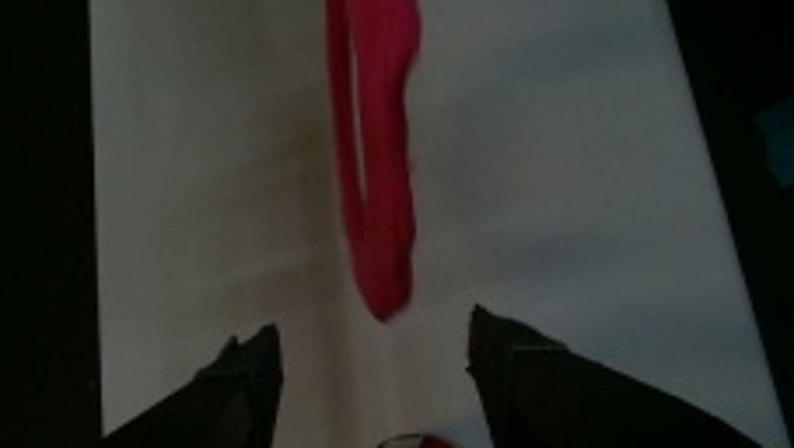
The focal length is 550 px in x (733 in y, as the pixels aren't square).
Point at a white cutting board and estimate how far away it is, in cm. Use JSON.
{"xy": [564, 187], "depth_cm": 20.5}
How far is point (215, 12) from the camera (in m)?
0.26
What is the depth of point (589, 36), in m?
0.21
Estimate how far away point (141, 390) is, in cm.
23.8
